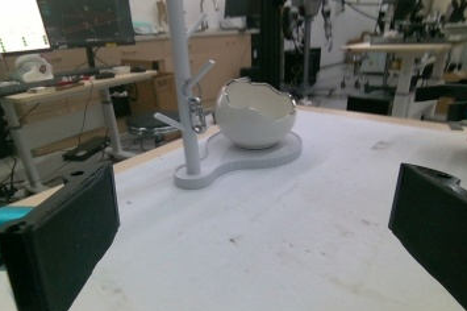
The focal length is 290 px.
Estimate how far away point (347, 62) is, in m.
4.542
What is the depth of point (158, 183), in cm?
41.9
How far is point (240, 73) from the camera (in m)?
3.637
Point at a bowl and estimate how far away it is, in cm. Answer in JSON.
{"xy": [265, 121], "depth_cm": 42.3}
